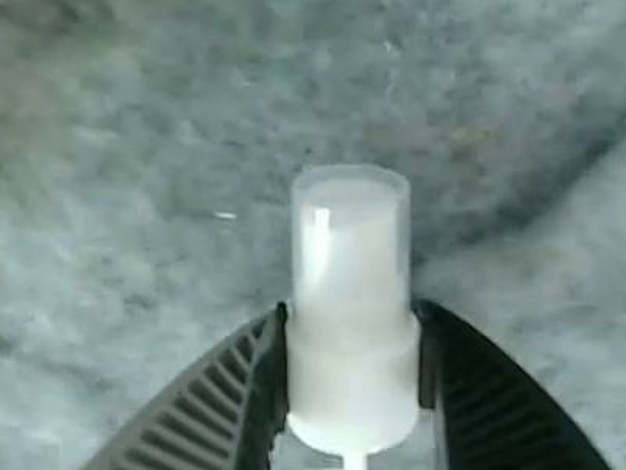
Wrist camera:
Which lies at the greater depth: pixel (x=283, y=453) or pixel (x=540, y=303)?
pixel (x=283, y=453)
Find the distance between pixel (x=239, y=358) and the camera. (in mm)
114 millimeters
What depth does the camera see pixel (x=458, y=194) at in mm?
119 millimeters
